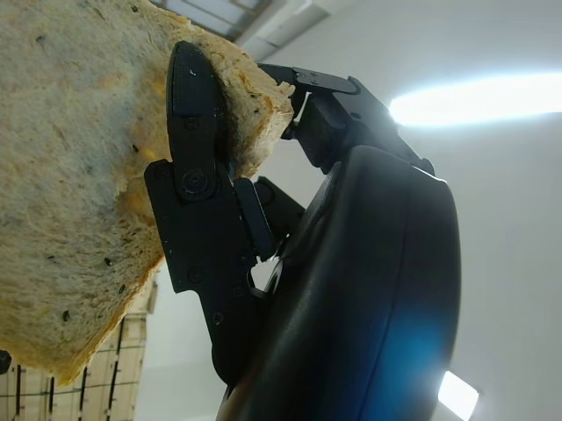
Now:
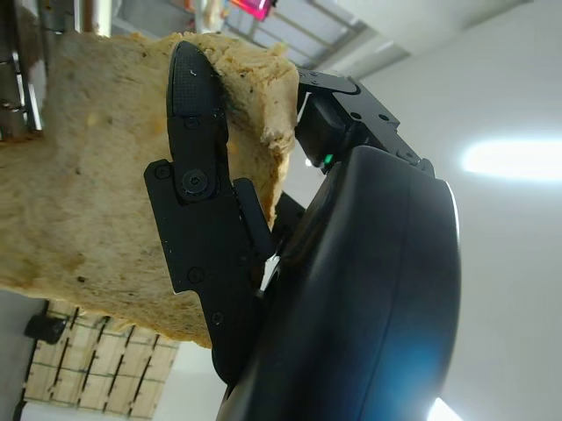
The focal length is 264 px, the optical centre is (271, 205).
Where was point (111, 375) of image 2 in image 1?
[79, 390]
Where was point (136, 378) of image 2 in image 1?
[106, 386]
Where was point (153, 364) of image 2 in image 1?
[121, 368]
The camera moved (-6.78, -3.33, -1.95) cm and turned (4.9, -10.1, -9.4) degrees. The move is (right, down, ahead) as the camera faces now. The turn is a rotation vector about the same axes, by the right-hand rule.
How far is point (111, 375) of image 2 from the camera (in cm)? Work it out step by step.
Same point in image 1: (79, 390)
Lens distortion: small
Corrected for the turn = (79, 390) rotated by (-4.9, 10.1, 9.4) degrees = (108, 373)
Disparity in x = 108 − 111 = -3 px, too small to triangulate
Depth ≈ 307.5 cm
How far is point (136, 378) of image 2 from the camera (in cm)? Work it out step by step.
Same point in image 1: (106, 386)
Lens distortion: small
Corrected for the turn = (106, 386) rotated by (-4.9, 10.1, 9.4) degrees = (131, 376)
Disparity in x = 131 − 136 = -5 px, too small to triangulate
Depth ≈ 312.7 cm
